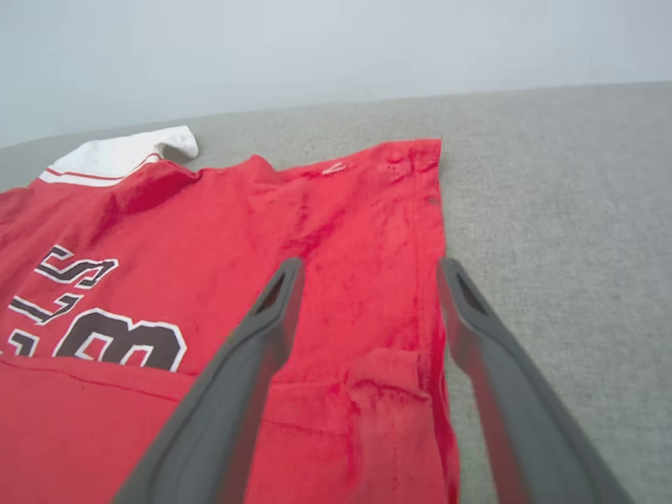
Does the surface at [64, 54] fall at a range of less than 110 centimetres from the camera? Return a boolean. True
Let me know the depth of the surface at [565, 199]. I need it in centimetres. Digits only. 20.1
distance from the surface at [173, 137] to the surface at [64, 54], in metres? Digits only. 0.457
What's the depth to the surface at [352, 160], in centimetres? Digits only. 24.7
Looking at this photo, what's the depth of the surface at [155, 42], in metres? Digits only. 0.537
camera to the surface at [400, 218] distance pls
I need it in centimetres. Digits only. 21.5
